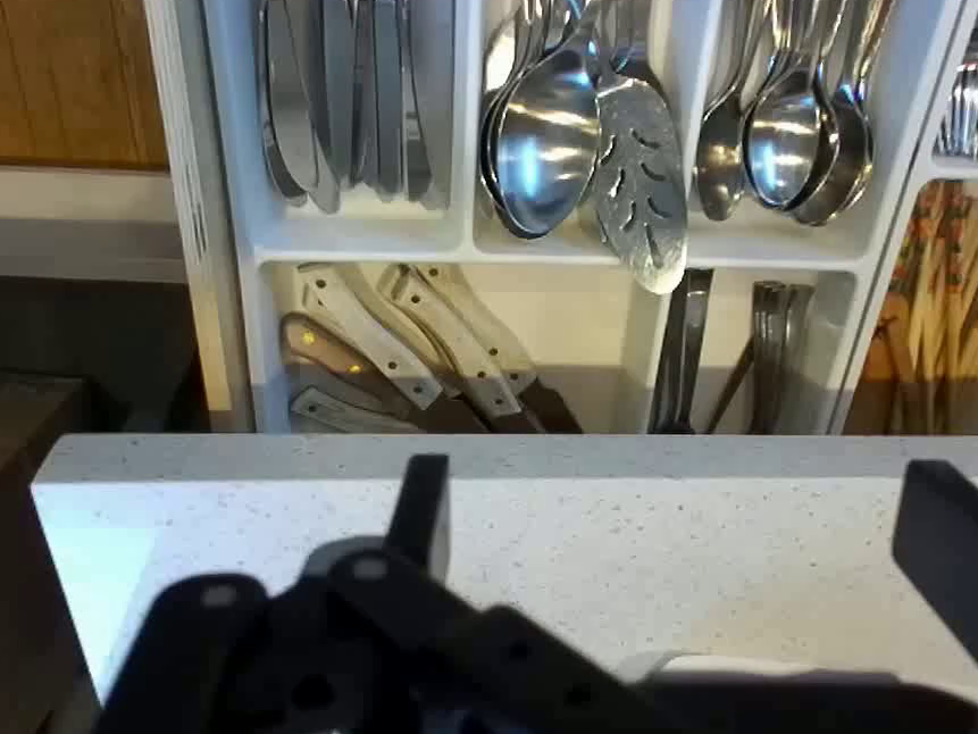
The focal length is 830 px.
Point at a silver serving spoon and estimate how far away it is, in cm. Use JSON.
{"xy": [546, 128], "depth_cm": 43.5}
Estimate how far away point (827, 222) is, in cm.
48.3
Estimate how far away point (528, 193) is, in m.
0.449
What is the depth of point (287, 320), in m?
0.505
